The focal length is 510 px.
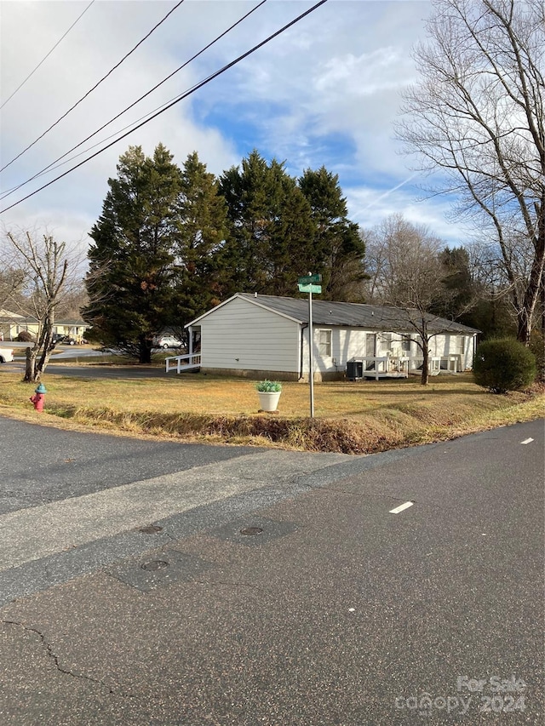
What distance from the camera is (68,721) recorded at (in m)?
2.22

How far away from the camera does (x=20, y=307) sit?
59.1ft

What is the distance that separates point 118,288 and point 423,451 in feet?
94.8

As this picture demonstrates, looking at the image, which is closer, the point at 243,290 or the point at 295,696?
the point at 295,696

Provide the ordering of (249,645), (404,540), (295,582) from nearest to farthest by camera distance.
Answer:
(249,645) < (295,582) < (404,540)

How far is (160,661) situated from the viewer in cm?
264

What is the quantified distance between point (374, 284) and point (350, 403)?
3520cm

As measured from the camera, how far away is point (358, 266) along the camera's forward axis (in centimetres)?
4209

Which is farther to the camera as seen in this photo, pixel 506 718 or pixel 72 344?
pixel 72 344

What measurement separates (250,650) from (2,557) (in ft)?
7.80

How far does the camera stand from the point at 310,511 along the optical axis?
5.14m

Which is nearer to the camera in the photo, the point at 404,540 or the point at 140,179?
the point at 404,540

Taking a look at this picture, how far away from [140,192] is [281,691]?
3459cm

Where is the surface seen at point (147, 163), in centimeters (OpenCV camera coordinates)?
(-825, -1317, 3397)

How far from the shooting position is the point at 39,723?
7.24ft

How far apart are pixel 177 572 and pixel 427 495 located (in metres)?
3.14

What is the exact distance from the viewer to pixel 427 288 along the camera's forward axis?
24.1 m

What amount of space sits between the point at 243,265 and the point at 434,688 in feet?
117

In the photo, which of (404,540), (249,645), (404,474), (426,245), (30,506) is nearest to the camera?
(249,645)

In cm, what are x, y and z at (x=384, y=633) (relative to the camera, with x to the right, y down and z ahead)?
(63, 153, 290)

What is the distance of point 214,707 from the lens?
2303 millimetres

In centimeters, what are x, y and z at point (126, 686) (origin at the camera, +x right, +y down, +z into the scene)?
(-70, 154, 245)

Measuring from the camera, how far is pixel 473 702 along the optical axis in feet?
7.80
